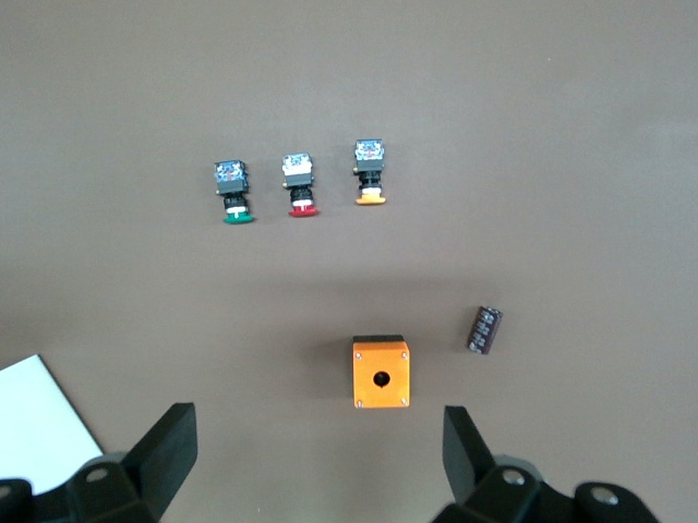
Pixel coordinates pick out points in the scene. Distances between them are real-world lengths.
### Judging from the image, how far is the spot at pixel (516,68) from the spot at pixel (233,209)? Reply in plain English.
I'd say 40.9 cm.

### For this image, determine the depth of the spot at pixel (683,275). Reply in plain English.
Its depth is about 58.7 cm.

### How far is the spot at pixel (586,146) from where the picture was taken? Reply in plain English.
55.9 cm or so.

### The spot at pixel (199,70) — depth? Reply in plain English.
Maybe 54.2 cm.

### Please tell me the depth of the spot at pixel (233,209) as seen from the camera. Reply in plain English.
Roughly 54.5 cm from the viewpoint.

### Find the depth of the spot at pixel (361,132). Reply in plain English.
About 55.5 cm.

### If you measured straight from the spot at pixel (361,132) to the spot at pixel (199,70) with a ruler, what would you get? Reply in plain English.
22.5 cm or so.

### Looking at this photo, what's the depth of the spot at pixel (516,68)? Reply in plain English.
I'd estimate 54.3 cm.

